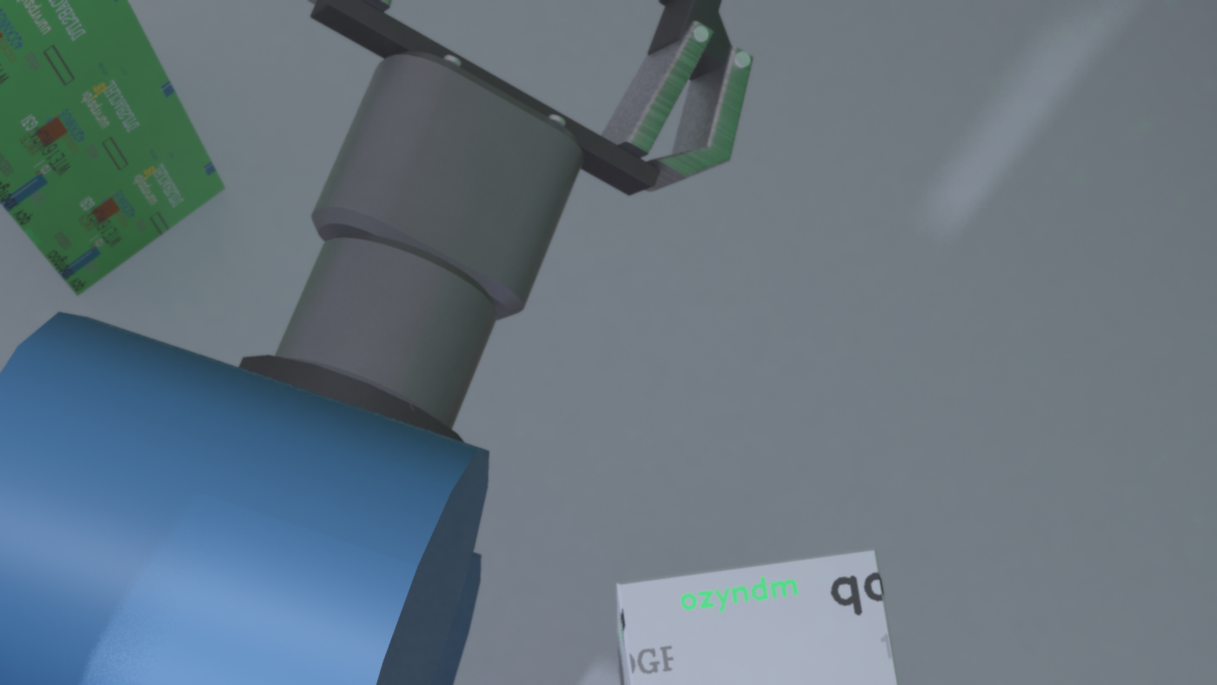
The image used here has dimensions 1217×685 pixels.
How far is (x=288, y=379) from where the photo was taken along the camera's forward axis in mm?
569

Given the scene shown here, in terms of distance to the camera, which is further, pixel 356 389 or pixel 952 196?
pixel 952 196

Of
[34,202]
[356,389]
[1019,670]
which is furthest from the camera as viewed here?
[1019,670]

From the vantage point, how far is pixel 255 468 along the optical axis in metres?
0.445

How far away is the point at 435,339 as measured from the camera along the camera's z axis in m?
0.583

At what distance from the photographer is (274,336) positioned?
0.833m

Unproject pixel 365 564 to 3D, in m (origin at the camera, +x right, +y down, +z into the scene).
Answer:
(-0.047, 0.043, 0.436)

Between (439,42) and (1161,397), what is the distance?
0.997 feet

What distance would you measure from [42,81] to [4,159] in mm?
38

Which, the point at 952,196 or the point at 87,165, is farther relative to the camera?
the point at 952,196

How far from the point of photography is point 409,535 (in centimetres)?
44.0

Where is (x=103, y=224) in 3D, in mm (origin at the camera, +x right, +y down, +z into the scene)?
(-181, -42, 801)

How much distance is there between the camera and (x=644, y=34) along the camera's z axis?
0.864 metres

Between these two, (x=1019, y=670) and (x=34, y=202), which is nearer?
(x=34, y=202)

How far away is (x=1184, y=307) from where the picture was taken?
834mm

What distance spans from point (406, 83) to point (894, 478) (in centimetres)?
29.4

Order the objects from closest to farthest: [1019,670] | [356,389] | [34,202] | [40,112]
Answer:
1. [356,389]
2. [40,112]
3. [34,202]
4. [1019,670]

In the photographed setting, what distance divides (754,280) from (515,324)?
91mm

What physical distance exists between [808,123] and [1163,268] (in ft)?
0.472

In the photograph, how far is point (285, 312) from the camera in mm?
836

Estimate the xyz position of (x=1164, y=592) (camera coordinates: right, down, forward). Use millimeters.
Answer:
(200, 90, 806)

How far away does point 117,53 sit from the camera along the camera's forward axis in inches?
27.74
